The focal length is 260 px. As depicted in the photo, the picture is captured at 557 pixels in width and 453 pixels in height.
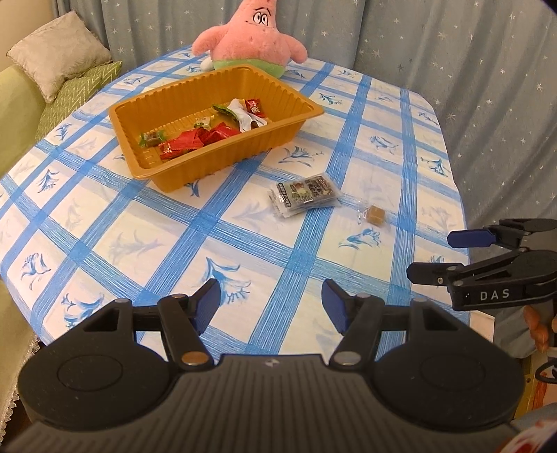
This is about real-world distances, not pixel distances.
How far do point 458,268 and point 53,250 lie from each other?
1.396ft

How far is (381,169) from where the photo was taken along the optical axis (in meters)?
0.378

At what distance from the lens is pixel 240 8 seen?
409mm

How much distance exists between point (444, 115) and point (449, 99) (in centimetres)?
6.6

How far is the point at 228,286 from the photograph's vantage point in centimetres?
24.8

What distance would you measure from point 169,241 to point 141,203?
0.074m

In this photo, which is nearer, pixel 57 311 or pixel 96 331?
pixel 96 331

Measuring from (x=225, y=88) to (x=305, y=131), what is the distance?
0.171 meters

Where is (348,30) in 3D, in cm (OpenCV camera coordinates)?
(21.5, -53.6, 56.5)

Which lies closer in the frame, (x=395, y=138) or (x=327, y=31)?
(x=395, y=138)

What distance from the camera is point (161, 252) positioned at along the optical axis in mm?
263

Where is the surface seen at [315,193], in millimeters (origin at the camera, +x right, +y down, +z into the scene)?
(51, -32, 303)

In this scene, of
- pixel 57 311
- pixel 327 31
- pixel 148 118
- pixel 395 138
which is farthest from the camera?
pixel 327 31

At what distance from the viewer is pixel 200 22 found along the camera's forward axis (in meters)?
0.722

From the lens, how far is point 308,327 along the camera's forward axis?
228mm

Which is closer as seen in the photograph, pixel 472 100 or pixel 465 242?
pixel 465 242

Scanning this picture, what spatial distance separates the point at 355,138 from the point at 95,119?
51.3 centimetres

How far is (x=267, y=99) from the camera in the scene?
0.416 meters

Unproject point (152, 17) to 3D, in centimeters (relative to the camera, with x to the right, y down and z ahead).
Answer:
(-48.0, -81.6, 72.1)

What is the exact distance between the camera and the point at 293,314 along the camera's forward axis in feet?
0.772

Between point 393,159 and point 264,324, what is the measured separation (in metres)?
0.337

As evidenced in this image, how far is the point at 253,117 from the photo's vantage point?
0.389 meters

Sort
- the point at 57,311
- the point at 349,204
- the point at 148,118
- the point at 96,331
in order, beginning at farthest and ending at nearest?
the point at 148,118, the point at 349,204, the point at 57,311, the point at 96,331
